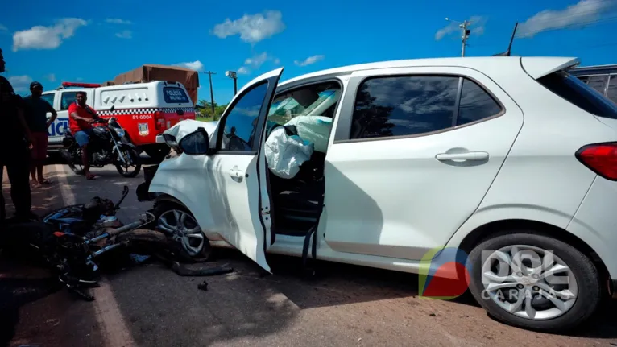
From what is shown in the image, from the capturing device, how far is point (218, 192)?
3.08 meters

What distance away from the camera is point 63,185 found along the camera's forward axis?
722 centimetres

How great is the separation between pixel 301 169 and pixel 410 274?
1.33m

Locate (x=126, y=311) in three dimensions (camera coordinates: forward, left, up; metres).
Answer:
(2.71, 1.30, -0.98)

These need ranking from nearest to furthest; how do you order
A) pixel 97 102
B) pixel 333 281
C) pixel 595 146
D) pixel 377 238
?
1. pixel 595 146
2. pixel 377 238
3. pixel 333 281
4. pixel 97 102

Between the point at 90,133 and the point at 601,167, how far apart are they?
8.53 m

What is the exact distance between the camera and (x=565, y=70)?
254 centimetres

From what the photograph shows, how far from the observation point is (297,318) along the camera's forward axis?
2.60m

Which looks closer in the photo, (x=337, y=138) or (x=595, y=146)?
(x=595, y=146)

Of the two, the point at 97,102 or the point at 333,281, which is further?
the point at 97,102

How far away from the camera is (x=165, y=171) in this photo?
3564mm

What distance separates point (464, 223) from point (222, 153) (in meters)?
1.87

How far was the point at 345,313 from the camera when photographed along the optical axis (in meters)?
2.65

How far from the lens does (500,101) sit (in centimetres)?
232

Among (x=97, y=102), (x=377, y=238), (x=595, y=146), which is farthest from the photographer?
(x=97, y=102)

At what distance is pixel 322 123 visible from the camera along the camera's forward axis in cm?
338

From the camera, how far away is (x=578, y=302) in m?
2.16

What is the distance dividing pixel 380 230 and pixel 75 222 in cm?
287

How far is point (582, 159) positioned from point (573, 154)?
51 millimetres

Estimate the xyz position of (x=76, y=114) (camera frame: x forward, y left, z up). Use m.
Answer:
(7.83, 4.78, 1.21)

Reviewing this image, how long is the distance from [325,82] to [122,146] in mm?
6337

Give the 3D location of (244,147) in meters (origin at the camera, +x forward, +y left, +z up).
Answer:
(2.95, 0.50, 0.20)

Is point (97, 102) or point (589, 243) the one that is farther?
point (97, 102)
